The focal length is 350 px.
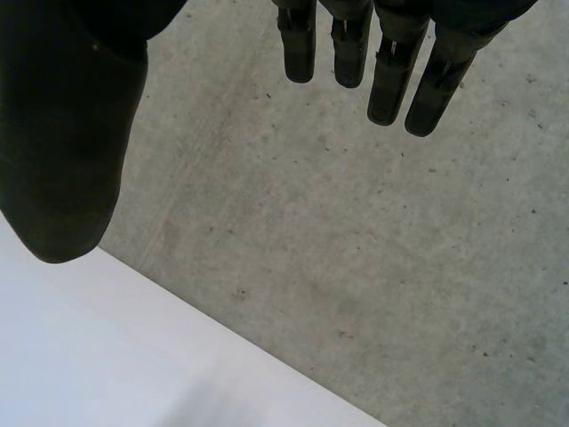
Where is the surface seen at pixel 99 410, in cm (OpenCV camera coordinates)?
(-20.9, 22.9, 39.8)

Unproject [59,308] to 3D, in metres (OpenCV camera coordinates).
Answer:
(-0.320, 0.140, 0.499)

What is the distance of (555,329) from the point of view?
59.5 centimetres

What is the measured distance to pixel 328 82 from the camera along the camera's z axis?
62.8 centimetres

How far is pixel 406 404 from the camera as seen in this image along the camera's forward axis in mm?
640

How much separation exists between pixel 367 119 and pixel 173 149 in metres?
0.369

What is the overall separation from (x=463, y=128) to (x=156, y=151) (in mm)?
565

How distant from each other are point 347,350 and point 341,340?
0.073 ft

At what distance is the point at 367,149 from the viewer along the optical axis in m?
0.626

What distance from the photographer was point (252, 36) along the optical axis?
644mm

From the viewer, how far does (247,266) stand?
2.202ft

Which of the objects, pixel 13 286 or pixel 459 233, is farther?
pixel 459 233

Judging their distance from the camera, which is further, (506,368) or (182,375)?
(506,368)

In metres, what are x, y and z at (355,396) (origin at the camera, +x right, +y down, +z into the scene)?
(0.139, 0.349, 0.654)

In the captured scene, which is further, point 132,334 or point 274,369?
point 274,369

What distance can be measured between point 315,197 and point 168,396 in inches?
15.30

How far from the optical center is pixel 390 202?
625mm

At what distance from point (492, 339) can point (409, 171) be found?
330mm

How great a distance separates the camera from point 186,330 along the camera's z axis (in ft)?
1.982

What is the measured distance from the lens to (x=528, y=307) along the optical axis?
0.600 meters

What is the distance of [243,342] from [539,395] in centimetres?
52.9
